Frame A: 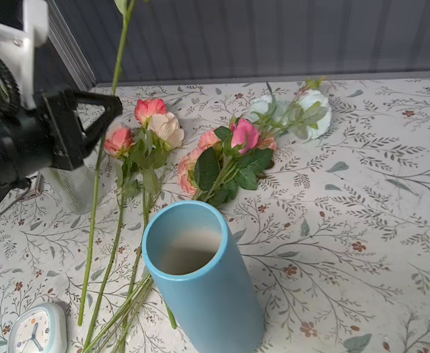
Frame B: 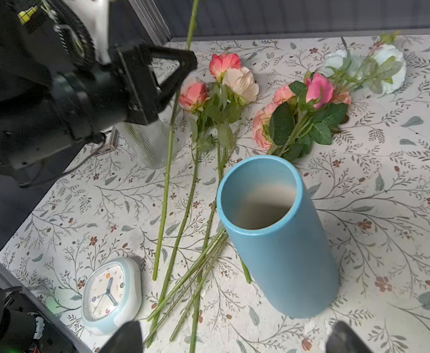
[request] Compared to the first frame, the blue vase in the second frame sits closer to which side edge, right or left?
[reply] right
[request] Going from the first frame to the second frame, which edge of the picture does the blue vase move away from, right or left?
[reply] left
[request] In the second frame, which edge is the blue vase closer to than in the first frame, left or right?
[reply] right
